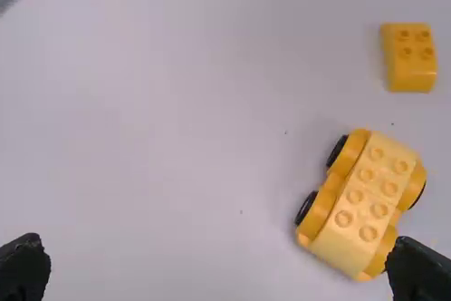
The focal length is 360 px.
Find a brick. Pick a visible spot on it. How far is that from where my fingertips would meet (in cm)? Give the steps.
Where the fingertips would meet: pixel (216, 255), depth ≈ 9.5 cm
Brick: pixel (410, 58), depth ≈ 27.5 cm
Ahead = object depth - fingertip depth = 27.5 - 9.5 = 18.0 cm
Right of the fingertips ≈ 15.3 cm
Down from the fingertips ≈ -8.8 cm
Distance = √(ahead² + right² + down²) = √(18.0² + 15.3² + (-8.8)²) = 25.2 cm
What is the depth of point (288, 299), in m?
0.234
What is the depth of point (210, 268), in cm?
24.4
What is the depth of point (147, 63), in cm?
30.7
